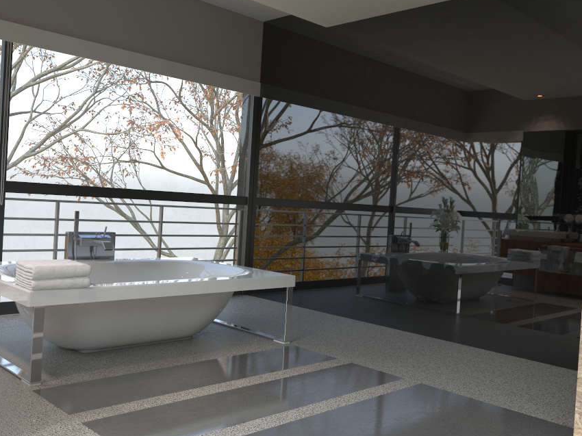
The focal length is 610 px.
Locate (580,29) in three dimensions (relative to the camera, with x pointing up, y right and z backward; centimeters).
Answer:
(132, 202, -423)

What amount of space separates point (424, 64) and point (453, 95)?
0.42 m

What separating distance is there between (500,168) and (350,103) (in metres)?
1.66

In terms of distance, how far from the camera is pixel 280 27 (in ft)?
21.1

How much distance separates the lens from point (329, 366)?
393 cm

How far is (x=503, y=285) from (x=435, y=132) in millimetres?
1365

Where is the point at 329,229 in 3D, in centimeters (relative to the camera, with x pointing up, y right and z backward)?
(-11, 37, -585)

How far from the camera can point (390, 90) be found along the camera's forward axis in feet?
17.7

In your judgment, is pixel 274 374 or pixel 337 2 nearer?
pixel 274 374

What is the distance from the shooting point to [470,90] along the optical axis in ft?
15.8

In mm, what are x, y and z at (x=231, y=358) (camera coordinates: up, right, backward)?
(-921, -387, -3970)

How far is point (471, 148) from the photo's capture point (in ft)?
15.8

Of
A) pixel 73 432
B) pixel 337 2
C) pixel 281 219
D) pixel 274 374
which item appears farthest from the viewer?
pixel 281 219

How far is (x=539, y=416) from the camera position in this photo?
319 cm

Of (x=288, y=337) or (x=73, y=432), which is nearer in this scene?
(x=73, y=432)

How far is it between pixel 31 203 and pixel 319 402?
4.39 meters

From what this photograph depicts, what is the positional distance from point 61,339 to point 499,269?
3.15m

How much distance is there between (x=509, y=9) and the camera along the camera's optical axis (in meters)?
4.61

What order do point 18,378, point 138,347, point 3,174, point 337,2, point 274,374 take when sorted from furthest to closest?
point 337,2
point 3,174
point 138,347
point 274,374
point 18,378

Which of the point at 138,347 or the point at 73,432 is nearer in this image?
the point at 73,432

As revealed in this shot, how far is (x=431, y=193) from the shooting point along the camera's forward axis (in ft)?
16.6

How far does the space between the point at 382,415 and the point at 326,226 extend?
297 centimetres

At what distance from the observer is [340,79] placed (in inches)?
228
